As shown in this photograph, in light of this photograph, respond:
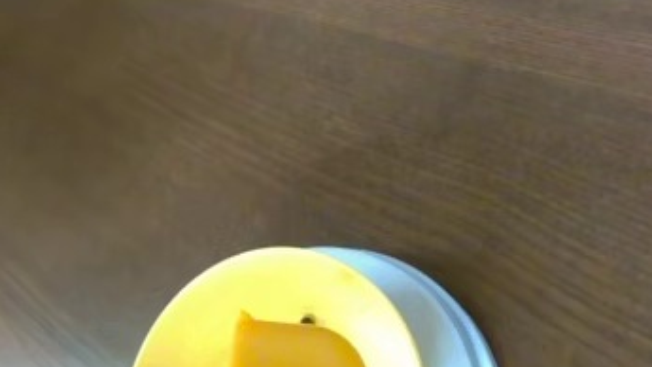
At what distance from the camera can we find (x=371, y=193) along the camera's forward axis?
0.321 m

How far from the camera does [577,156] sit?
0.285 metres

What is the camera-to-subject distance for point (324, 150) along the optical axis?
0.346m

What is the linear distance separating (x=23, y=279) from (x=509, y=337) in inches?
13.02

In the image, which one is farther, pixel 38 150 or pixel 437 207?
pixel 38 150

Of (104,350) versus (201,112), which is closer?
(104,350)

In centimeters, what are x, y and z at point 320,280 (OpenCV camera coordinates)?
(-0.2, 3.5, 22.1)

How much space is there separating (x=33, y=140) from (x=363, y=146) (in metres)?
0.300

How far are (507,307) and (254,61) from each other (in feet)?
0.736

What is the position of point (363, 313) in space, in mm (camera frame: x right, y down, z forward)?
(12, 44, 207)

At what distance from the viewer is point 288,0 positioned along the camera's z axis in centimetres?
41.2

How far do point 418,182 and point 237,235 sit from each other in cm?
10.5

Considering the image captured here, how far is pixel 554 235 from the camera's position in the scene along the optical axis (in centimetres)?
27.4

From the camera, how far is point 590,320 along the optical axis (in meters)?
0.253

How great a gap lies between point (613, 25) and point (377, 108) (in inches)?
4.46

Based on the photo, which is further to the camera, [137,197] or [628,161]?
[137,197]

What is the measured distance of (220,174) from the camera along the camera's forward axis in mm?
372

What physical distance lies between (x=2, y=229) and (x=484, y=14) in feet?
1.220

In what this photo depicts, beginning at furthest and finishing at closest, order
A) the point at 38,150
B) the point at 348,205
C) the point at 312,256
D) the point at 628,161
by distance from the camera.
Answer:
the point at 38,150 → the point at 348,205 → the point at 628,161 → the point at 312,256

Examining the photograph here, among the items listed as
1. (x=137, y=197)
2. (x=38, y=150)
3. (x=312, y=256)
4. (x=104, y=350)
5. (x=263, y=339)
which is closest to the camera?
(x=263, y=339)

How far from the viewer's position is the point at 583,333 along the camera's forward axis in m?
0.252

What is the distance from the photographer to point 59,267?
1.319ft

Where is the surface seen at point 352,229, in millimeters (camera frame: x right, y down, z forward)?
(12, 24, 316)
